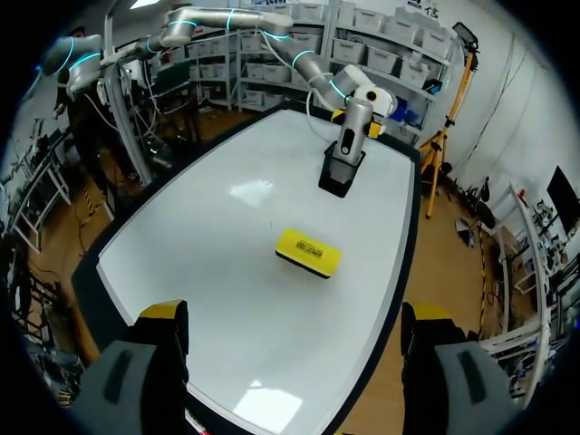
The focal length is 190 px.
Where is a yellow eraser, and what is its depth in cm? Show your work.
Pixel: (296, 248)
Edge pixels: (279, 239), (337, 266)
Size in pixels = sqrt((337 - 279)^2 + (266 - 239)^2) = 64 px
Actual size ≈ 10.9 cm
Distance from the camera = focal length * actual size / size in pixels = 190 * 10.9 / 64 = 32.4 cm
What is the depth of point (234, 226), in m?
0.368
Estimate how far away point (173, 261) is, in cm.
30.8
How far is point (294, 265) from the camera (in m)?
0.332
